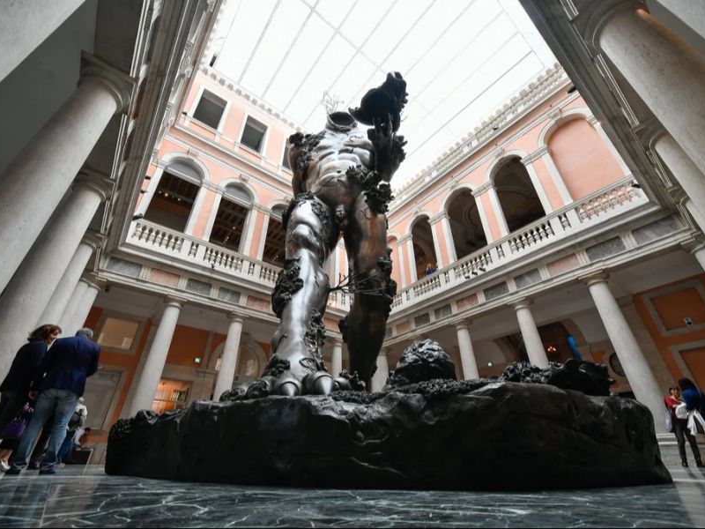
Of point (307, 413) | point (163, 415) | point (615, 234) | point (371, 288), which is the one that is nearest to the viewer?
point (307, 413)

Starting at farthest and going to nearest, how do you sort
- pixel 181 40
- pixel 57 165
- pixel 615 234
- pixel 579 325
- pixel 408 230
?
pixel 408 230 → pixel 579 325 → pixel 615 234 → pixel 181 40 → pixel 57 165

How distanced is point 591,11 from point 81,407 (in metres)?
7.27

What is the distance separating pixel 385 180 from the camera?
8.30 feet

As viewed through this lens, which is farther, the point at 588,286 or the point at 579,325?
the point at 579,325

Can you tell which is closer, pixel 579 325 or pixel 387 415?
pixel 387 415

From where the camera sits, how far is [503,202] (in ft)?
42.7

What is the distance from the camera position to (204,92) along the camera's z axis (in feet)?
38.7

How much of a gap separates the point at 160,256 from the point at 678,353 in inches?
451

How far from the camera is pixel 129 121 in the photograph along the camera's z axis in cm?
350

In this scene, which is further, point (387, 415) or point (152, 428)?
point (152, 428)

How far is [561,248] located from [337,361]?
6222 millimetres

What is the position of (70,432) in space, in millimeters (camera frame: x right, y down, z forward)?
(-3369, 1999, 3863)

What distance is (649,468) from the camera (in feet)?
3.60

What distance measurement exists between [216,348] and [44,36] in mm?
9872

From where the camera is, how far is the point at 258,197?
1094 cm

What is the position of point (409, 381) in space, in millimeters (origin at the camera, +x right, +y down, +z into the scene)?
(236, 484, 1362)

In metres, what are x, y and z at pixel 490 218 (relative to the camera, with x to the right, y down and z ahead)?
(3.94, -1.33, 9.39)

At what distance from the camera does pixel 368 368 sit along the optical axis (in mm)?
1971

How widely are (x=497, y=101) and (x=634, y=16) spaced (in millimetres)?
10617

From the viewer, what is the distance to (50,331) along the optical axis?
2.59m

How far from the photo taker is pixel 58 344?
2276mm

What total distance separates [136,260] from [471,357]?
8075 millimetres
